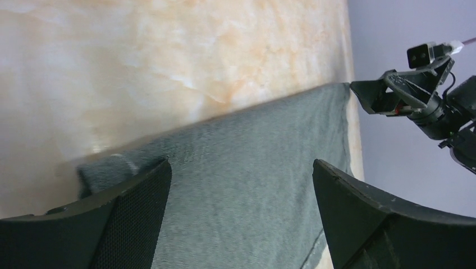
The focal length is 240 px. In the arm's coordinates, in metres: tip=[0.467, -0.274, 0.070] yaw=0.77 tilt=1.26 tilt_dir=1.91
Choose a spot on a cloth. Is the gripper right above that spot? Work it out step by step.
Cloth: pixel (242, 222)
Spot straight below the gripper: (194, 167)
Error right in the picture ≈ 0.066 m
Error up in the picture ≈ -0.047 m
Picture right, in the arm's axes = (cos(yaw), sin(yaw)) = (cos(0.77), sin(0.77)) = (0.718, 0.696)
Picture up, in the arm's axes = (-sin(yaw), cos(yaw)) = (-0.696, 0.718)
Move = error right × picture right + error up × picture up = 0.066 × (0.718, 0.696) + (-0.047) × (-0.696, 0.718) = (0.080, 0.012) m
Target = tip + move = (0.467, -0.274) + (0.080, 0.012) = (0.547, -0.262) m
Length of the move = √(0.080² + 0.012²) = 0.081 m
Lined up (within 0.02 m)? 0.081 ≥ 0.02, so no
